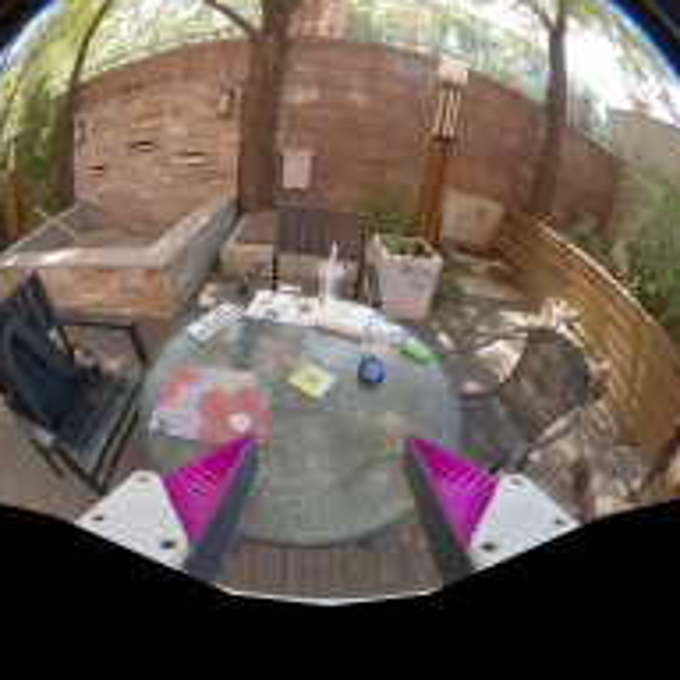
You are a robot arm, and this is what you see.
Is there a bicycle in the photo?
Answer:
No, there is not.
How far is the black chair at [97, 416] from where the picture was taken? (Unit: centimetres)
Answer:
~81 cm
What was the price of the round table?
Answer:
The photo cannot tell this.
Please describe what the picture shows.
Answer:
The picture shows an outdoor patio with a round glass-topped table holding various small items, surrounded by dark chairs, trees, planters and a wall, with two gripper fingers in the foreground.
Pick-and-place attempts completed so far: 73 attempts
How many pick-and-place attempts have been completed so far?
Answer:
73 attempts.
